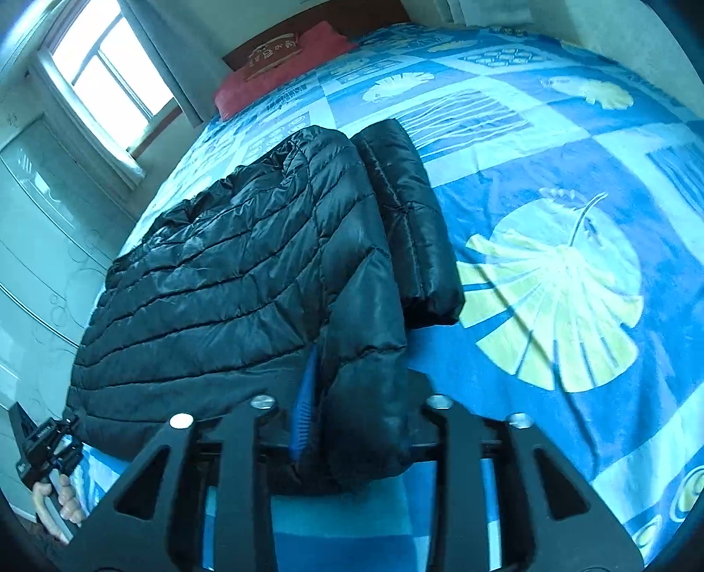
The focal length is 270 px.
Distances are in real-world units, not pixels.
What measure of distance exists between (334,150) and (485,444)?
19.2cm

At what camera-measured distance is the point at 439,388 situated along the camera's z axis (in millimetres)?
120

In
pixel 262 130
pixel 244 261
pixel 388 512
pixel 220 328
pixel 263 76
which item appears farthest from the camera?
pixel 263 76

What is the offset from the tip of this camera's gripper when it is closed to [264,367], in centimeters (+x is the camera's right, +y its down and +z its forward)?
(-5.2, 1.1, 1.7)

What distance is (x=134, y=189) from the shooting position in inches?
69.11

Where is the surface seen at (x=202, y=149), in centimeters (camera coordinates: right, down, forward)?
(-62.6, -56.3, 90.5)

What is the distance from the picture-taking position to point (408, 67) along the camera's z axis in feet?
1.388

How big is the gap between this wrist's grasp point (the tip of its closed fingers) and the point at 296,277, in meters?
0.062

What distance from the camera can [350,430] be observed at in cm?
8.1

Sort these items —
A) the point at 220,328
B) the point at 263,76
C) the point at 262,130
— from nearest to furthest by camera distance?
the point at 220,328, the point at 262,130, the point at 263,76

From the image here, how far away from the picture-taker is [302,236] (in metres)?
0.167

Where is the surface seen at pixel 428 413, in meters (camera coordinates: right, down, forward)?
(0.024, 0.040, 0.075)

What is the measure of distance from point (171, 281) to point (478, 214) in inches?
9.63

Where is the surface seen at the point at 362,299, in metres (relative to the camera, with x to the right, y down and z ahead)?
(0.004, 0.006, 0.102)

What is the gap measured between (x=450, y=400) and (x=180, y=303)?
0.633 ft

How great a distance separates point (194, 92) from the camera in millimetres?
1224

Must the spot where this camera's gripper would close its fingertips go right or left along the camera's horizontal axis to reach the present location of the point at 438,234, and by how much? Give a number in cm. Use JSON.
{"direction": "right", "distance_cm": 4.1}

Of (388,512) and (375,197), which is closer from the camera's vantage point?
(388,512)

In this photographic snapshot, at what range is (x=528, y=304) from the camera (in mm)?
119

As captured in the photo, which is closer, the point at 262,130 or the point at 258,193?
the point at 258,193

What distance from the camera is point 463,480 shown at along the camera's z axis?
0.151 feet

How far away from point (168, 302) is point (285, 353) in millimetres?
116

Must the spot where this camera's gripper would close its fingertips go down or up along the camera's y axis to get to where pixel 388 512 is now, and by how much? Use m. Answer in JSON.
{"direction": "down", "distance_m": 0.068}

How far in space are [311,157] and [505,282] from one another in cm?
16.2

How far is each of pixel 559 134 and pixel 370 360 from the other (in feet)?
0.837

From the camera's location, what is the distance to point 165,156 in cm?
162.6

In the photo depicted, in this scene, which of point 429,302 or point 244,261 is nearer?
point 429,302
